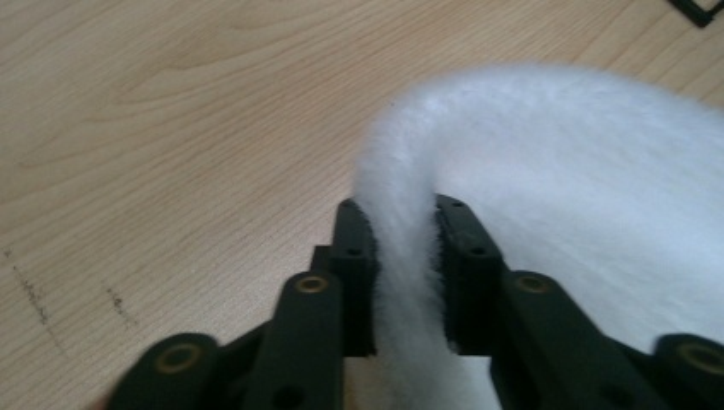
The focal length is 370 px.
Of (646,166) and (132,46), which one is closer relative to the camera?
(646,166)

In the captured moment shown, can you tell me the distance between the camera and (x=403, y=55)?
0.152 metres

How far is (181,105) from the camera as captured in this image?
143mm

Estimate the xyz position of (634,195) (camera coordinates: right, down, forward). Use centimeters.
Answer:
(8.9, -0.3, 12.1)

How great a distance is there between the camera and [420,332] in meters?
0.088

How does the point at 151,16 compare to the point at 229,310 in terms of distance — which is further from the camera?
the point at 151,16

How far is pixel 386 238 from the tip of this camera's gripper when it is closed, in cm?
2.0

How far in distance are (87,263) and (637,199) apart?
187mm

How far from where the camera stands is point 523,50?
15.5 centimetres

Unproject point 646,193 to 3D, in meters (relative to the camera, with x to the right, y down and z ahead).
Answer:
(0.093, -0.004, 0.121)

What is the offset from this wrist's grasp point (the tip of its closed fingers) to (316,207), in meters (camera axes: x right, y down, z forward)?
(-0.026, -0.007, 0.022)

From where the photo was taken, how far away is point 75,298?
12.5 cm

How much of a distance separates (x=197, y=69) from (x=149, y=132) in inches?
1.23

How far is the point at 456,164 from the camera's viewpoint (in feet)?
0.400

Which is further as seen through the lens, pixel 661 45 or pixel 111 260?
pixel 661 45

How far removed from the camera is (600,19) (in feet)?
0.525

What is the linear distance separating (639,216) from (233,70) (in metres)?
0.154

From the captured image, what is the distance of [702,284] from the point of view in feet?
0.344

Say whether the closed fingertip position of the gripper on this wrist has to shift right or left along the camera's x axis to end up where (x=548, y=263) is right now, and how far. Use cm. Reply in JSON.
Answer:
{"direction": "right", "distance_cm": 4.6}

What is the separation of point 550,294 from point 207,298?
107mm

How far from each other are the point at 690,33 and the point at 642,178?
90 millimetres

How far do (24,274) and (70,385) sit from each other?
4.1 centimetres

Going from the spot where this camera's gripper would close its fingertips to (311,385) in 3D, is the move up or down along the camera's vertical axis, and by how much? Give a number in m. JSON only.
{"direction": "down", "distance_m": 0.016}

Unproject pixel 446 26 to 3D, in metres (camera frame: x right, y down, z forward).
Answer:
(0.036, -0.076, 0.156)

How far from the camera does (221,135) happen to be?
5.53 inches
